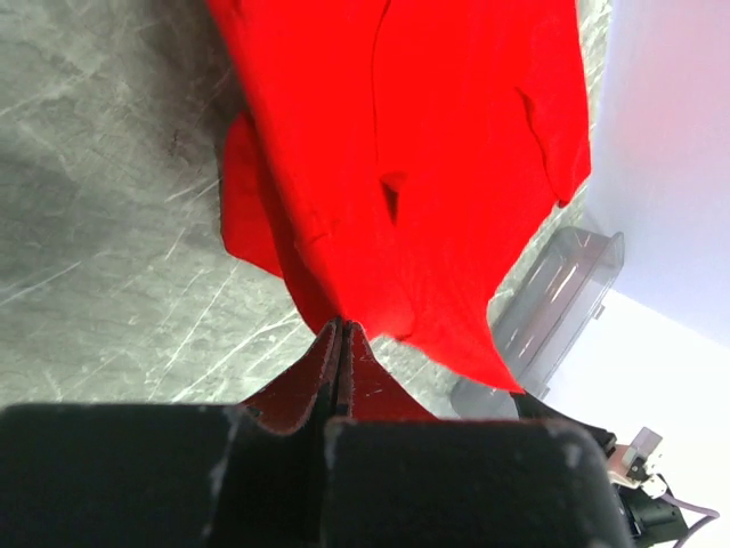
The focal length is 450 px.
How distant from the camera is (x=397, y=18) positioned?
259 millimetres

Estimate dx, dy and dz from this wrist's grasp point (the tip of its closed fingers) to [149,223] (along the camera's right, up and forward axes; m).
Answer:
(-0.101, 0.045, 0.074)

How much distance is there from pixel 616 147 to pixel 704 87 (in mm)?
162

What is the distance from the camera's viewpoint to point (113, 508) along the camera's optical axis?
1.16 inches

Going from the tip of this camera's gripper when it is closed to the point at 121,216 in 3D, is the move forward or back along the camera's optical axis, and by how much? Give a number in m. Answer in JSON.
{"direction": "forward", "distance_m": 0.061}

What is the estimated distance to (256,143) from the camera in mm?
222

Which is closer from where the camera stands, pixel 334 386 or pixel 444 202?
pixel 334 386

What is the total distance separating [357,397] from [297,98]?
0.597ft

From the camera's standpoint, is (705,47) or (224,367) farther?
(705,47)

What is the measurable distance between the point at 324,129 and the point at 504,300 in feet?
1.875

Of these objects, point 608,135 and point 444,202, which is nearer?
point 444,202

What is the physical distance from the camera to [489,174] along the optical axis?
1.498 ft

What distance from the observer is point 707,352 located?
897 mm

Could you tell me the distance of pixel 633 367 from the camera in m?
0.938

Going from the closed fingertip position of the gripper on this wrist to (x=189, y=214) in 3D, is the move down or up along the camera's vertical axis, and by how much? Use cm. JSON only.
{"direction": "up", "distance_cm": 5.1}

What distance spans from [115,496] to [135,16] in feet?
0.657

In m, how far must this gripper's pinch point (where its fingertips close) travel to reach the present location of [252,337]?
0.194

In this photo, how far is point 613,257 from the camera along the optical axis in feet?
2.770

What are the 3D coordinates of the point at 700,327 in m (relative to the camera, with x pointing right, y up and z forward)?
(0.680, -0.101, 0.889)

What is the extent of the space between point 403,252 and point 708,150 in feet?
1.478

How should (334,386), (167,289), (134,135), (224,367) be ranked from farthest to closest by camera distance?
1. (224,367)
2. (167,289)
3. (134,135)
4. (334,386)

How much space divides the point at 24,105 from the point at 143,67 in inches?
1.83

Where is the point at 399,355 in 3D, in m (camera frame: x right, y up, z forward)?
(0.044, -0.095, 0.540)

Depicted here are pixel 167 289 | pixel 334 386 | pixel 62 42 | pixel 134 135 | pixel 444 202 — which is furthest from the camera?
pixel 444 202

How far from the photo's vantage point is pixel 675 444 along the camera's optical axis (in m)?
0.857

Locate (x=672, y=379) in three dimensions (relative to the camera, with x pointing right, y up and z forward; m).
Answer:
(0.632, -0.210, 0.902)

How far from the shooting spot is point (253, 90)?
0.191m
